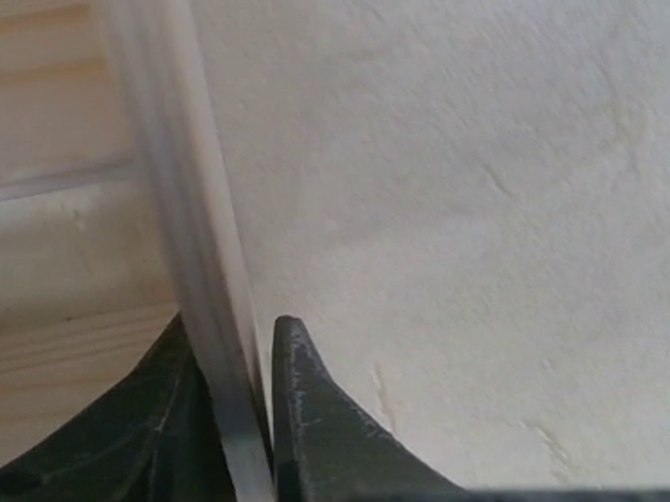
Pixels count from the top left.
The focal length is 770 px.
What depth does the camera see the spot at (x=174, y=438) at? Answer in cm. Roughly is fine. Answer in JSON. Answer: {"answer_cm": 9}
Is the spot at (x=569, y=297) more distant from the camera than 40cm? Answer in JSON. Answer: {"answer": false}
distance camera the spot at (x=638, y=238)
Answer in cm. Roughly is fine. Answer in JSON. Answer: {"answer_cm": 18}
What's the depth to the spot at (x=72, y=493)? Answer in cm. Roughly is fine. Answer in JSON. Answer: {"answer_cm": 7}
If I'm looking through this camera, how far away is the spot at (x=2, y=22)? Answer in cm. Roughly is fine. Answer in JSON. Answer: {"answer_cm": 11}
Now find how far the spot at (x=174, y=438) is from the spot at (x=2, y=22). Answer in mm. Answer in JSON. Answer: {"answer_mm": 66}
